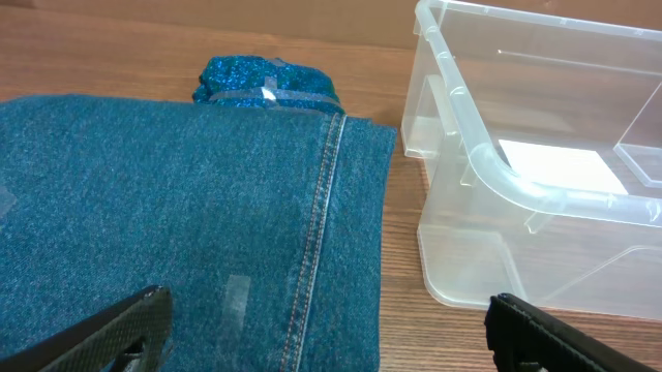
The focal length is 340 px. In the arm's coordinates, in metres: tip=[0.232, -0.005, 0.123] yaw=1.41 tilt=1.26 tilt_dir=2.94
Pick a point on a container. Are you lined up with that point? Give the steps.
Container: pixel (560, 198)
Spot straight below the gripper: below the picture
Gap right in the picture: about 0.100 m
Gap up in the picture: about 0.056 m
Picture right, in the arm's axes = (cos(yaw), sin(yaw)) = (cos(1.41), sin(1.41)) = (0.160, 0.987)
Picture up, in the arm's axes = (-sin(yaw), cos(yaw)) = (-0.987, 0.160)
Move = gap right * picture right + gap up * picture up = 0.100 * (0.160, 0.987) + 0.056 * (-0.987, 0.160) = (-0.039, 0.108) m
Target = tip + move = (0.232, -0.005) + (-0.039, 0.108) = (0.193, 0.103) m
Distance to move = sqrt((-0.039)^2 + 0.108^2) = 0.115 m
Lined up (within 0.02 m)? 0.115 >= 0.02, so no
